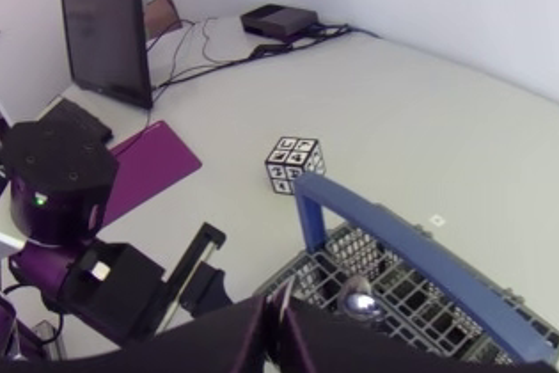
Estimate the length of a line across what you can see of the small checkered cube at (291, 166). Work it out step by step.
True span ≈ 8.3 cm
Edges: (267, 166), (323, 166)
Span in the image = 323 - 267 = 56 px
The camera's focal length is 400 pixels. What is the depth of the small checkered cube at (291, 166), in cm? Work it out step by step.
Distance = focal length · true span / span in the image = 400 · 8.3 / 56 = 59.3 cm
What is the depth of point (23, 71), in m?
1.684
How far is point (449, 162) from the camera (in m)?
0.557
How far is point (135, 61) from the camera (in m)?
0.863
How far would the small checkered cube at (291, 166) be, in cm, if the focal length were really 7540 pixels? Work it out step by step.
Distance = focal length · true span / span in the image = 7540 · 8.3 / 56 = 1117.5 cm
